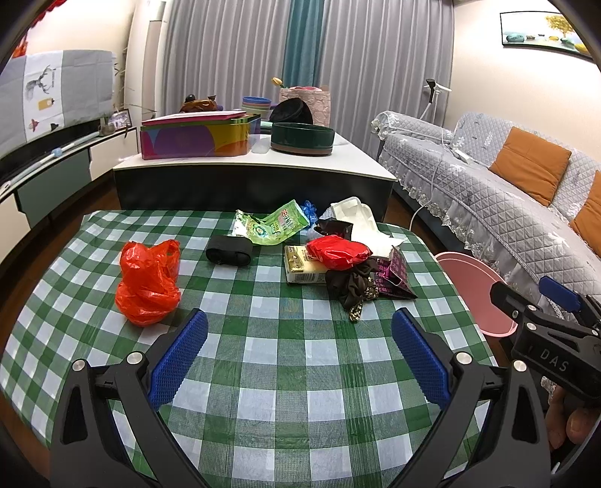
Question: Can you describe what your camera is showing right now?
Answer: A living room seen from above a table with a green and white checked cloth, holding plastic bags, wrappers and a small box, with a sofa, a low cabinet and grey curtains behind it and black gripper jaws with blue pads in front.

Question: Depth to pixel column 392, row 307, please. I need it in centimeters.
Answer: 27.1 centimeters

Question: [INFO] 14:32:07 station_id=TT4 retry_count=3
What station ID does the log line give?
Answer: TT4

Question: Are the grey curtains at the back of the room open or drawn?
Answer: The grey curtains are drawn.

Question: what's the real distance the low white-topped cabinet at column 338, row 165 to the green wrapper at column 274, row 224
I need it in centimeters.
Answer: 16.9 centimeters

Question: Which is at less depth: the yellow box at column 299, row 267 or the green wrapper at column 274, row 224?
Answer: the yellow box

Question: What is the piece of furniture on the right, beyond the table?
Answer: It is a sofa with a quilted, light grey cover.

